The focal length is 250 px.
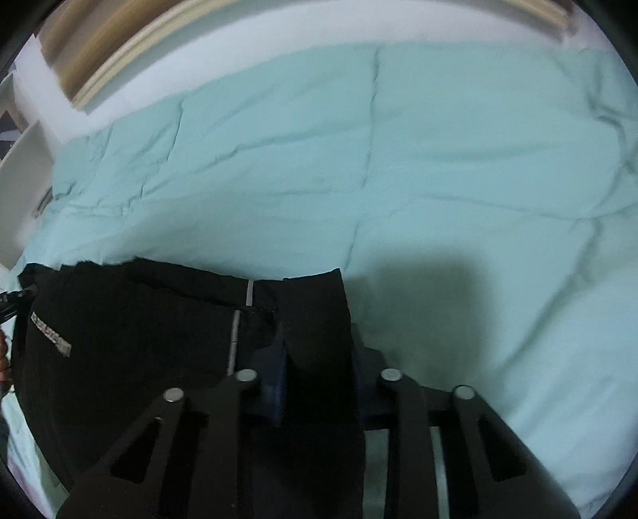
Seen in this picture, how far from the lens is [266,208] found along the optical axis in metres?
0.208

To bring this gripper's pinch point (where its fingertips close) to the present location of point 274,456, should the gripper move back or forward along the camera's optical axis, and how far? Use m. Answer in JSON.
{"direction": "back", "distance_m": 0.042}

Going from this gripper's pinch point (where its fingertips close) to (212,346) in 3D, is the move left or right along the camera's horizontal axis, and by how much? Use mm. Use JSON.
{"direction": "left", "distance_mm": 82}

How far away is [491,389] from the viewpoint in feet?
0.372

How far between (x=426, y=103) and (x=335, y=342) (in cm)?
24.0

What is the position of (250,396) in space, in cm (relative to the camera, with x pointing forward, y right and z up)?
(7.4, -2.4, -4.4)

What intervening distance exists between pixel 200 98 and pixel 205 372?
42.1 centimetres

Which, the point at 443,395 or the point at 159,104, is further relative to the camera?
the point at 159,104

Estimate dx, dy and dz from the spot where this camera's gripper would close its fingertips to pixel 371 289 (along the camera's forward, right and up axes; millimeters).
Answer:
(33, 34, 23)

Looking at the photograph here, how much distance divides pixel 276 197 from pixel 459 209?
0.497ft

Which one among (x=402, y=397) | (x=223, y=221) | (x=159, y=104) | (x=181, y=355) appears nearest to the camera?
(x=402, y=397)

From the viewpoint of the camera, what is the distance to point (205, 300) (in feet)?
0.605

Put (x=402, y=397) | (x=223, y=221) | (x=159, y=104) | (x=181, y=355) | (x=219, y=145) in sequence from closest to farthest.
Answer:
(x=402, y=397)
(x=181, y=355)
(x=223, y=221)
(x=219, y=145)
(x=159, y=104)

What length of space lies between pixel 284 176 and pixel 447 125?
0.165 metres

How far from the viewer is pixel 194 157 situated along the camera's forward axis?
286 mm

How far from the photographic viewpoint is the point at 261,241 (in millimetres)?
199

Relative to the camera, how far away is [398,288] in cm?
15.6

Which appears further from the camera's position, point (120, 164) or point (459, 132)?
point (120, 164)

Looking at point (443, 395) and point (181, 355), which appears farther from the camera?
point (181, 355)

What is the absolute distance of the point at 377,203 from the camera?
0.587 feet

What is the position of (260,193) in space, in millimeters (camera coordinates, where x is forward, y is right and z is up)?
(221, -56, 71)

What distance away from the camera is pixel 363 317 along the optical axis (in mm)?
163

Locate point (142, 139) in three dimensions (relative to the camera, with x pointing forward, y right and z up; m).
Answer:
(0.334, -0.343, 0.250)

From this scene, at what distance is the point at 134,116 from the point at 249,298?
616mm

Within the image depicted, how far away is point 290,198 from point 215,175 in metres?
0.124

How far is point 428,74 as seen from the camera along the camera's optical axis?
196 mm

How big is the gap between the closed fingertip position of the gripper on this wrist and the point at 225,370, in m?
0.082
